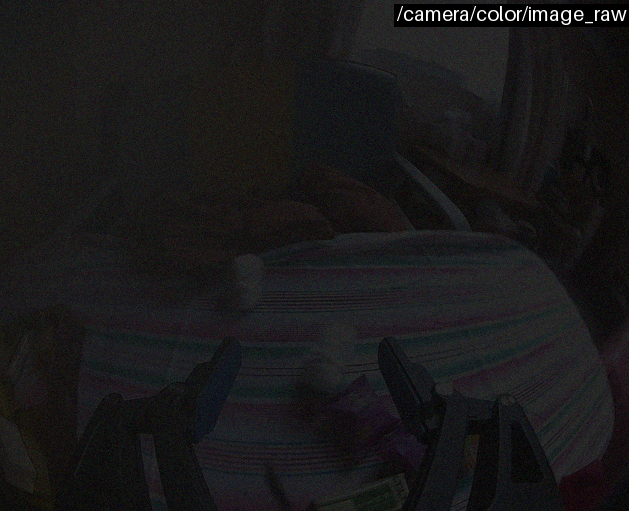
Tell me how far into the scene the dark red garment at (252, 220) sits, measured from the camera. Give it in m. Around 0.331 m.
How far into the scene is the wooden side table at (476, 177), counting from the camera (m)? Roughly 0.703 m.
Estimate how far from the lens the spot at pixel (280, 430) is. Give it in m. I'd estimate 0.181 m.
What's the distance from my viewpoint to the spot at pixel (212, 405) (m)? Roughly 0.076 m from the viewpoint.
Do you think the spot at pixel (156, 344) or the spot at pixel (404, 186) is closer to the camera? The spot at pixel (156, 344) is in front.
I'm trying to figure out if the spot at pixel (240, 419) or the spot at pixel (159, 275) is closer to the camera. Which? The spot at pixel (240, 419) is nearer.
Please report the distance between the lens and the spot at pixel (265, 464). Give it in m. Depth: 0.157 m.
